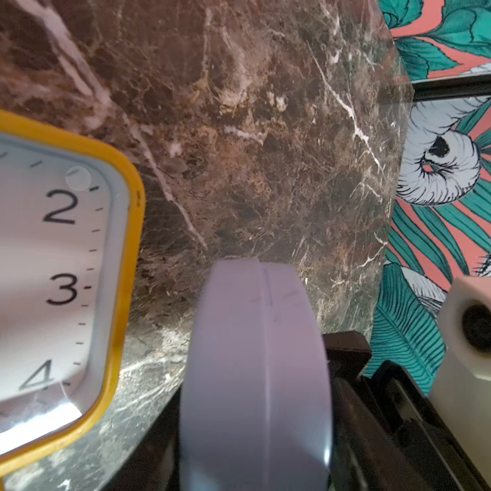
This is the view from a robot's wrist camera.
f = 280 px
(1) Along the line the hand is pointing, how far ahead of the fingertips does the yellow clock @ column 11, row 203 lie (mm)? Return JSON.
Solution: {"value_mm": 16}
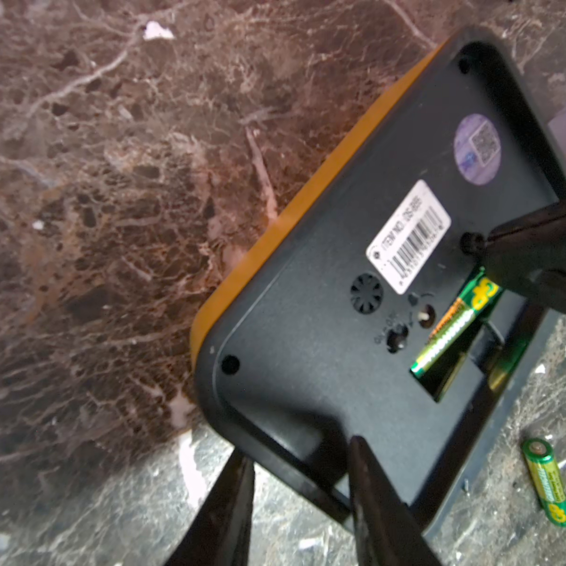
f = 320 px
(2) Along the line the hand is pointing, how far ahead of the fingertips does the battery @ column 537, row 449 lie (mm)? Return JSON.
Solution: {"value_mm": 53}
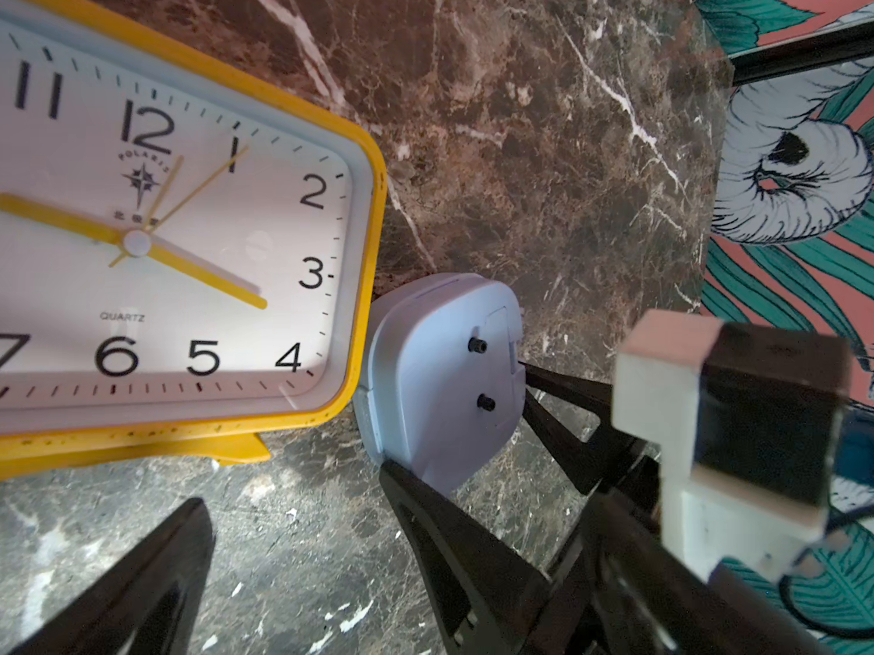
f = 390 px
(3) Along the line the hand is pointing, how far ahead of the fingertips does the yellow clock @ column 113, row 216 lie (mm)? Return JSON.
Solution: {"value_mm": 39}
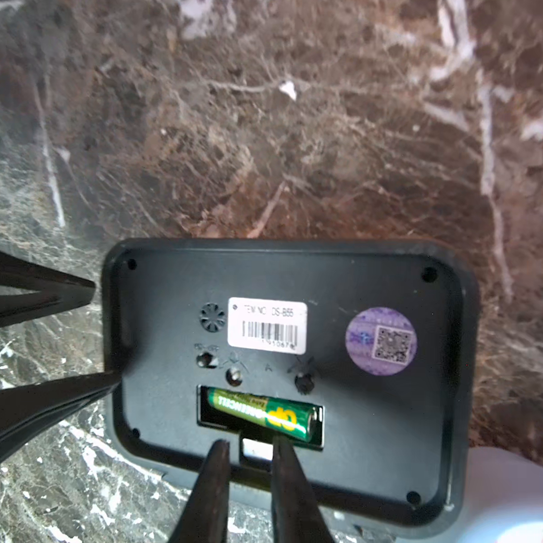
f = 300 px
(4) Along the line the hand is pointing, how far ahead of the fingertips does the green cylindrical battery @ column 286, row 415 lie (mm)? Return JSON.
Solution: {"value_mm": 18}
